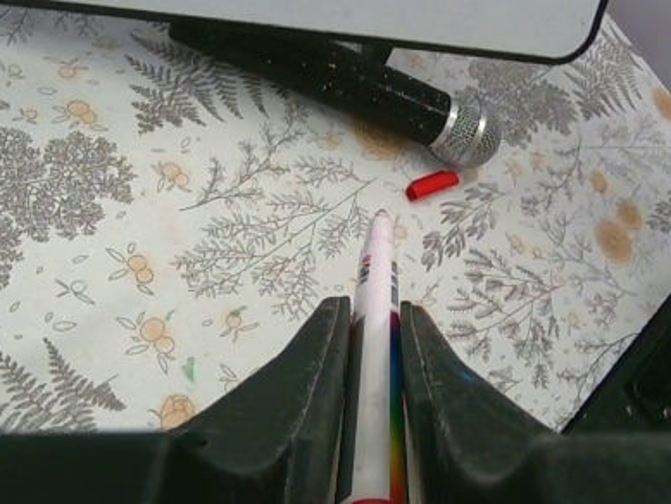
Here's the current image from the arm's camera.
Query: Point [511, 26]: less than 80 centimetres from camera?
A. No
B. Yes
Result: B.
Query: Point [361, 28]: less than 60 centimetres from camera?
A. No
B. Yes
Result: B.
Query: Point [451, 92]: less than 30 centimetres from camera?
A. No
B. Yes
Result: A.
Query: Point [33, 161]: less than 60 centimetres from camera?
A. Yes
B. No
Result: A.
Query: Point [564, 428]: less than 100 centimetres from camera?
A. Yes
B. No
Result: A.
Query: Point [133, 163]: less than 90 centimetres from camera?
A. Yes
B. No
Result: A.
